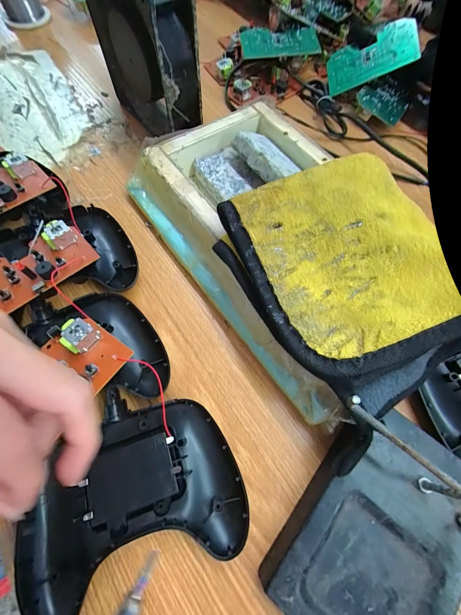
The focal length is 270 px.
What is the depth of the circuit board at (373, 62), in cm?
31.1
